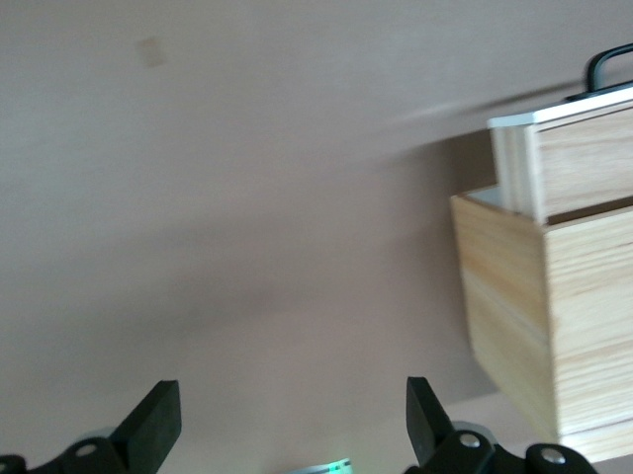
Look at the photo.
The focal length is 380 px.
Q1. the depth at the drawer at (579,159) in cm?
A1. 38.0 centimetres

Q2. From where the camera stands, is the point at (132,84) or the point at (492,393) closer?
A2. the point at (132,84)

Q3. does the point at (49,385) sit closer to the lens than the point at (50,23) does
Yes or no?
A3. no

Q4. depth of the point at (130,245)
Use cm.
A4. 49.9 centimetres

